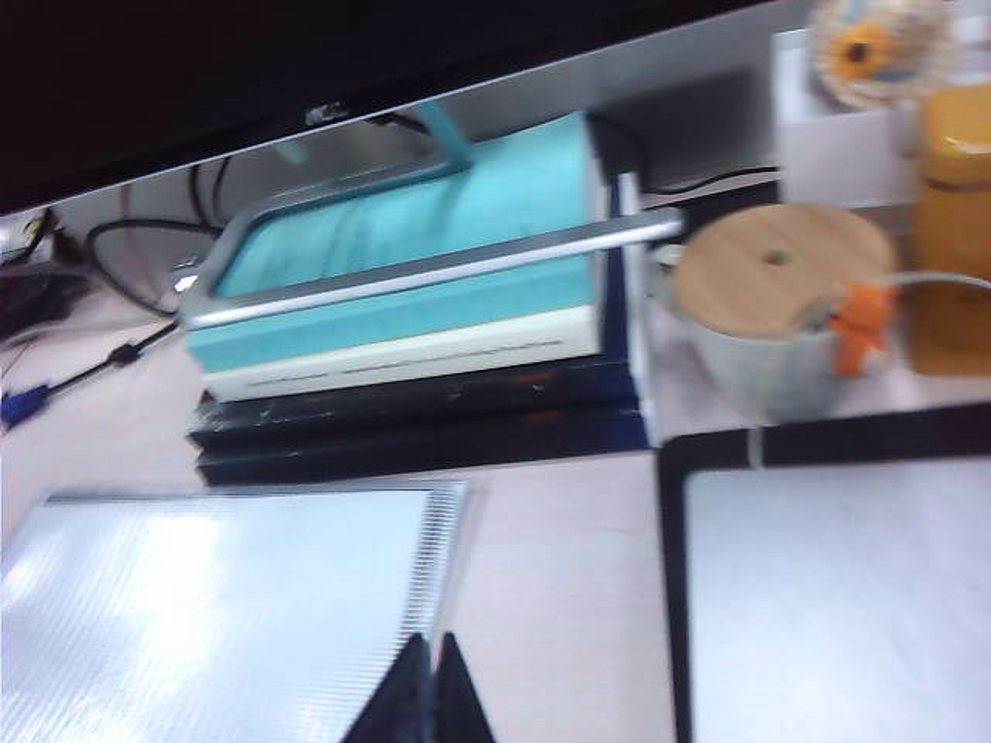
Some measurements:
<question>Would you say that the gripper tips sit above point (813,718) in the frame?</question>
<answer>Yep.</answer>
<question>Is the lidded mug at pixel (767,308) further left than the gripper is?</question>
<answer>Nope</answer>
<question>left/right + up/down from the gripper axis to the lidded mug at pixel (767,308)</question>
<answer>Right: 128 mm, down: 68 mm.</answer>
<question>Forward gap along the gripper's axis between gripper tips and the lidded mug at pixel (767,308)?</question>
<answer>239 mm.</answer>
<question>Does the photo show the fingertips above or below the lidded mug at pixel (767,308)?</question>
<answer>Below.</answer>
